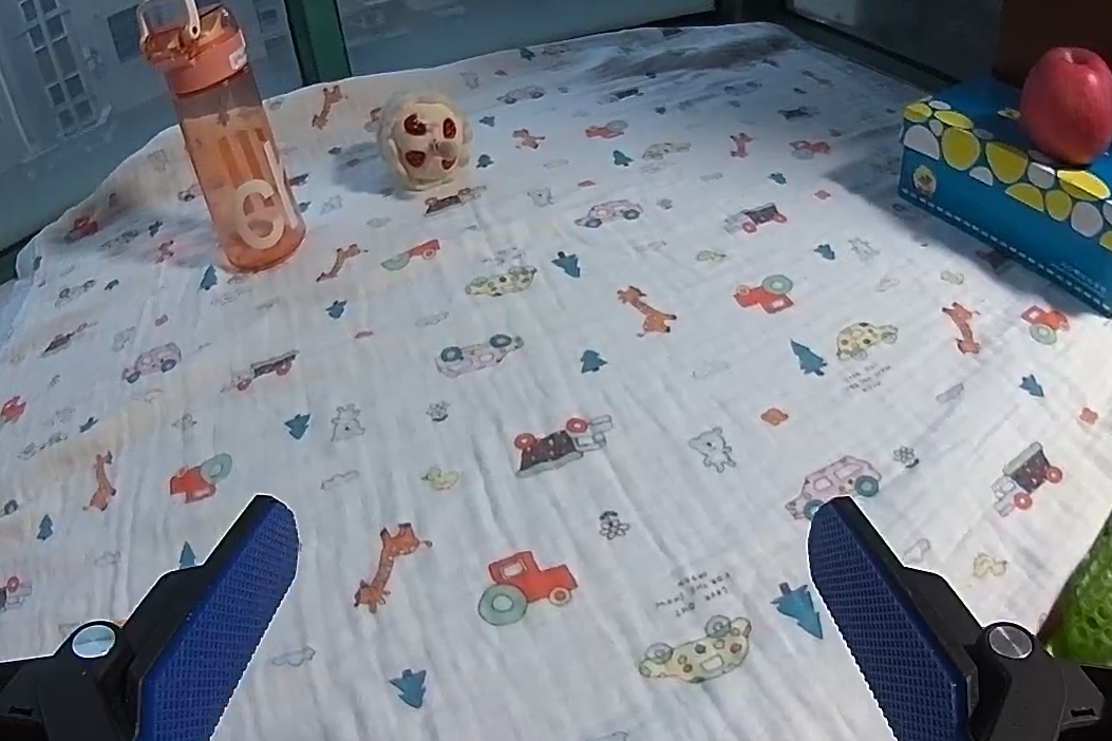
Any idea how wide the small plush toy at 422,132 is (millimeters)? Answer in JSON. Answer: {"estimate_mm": 81}
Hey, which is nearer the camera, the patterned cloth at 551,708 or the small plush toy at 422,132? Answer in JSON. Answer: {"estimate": "patterned cloth"}
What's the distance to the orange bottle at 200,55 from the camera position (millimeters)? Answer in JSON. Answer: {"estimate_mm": 379}
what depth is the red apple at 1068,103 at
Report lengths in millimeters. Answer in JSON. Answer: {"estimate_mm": 326}
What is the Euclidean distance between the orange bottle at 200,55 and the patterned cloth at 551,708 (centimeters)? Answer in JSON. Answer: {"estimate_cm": 44.8}
